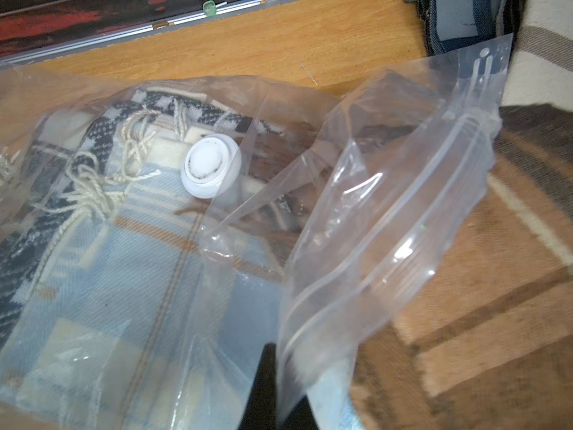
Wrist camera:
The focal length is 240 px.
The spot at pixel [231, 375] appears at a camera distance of sixteen centimetres.
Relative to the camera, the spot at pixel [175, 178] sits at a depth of twenty-one centimetres.
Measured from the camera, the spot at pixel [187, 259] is nineteen centimetres away.
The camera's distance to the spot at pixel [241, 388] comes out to sixteen centimetres.
